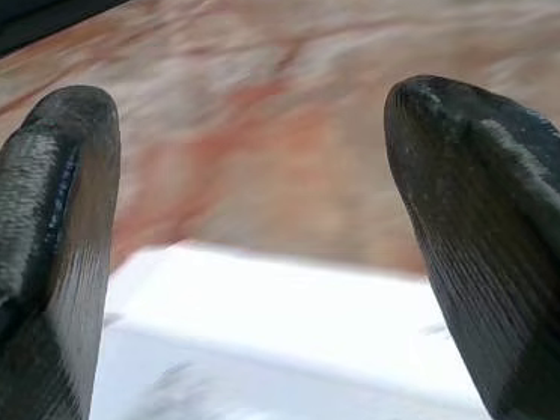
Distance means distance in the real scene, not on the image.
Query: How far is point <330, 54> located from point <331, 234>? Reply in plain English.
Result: The distance of point <330, 54> from point <331, 234> is about 0.26m.
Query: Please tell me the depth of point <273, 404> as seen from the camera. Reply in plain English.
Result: The estimated depth of point <273, 404> from the camera is 0.20m.
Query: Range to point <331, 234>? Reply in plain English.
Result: The camera's distance to point <331, 234> comes out to 0.31m.
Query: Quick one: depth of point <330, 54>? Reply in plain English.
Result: Looking through the camera, point <330, 54> is about 0.53m away.
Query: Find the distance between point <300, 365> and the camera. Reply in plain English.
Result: The z-distance from the camera to point <300, 365> is 0.21m.
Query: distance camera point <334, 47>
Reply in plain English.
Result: Measured from the camera, point <334, 47> is 0.54m away.
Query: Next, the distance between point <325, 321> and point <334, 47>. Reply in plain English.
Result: The real-world distance between point <325, 321> and point <334, 47> is approximately 0.37m.
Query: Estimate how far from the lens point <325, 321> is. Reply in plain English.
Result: Point <325, 321> appears at a camera distance of 0.22m.
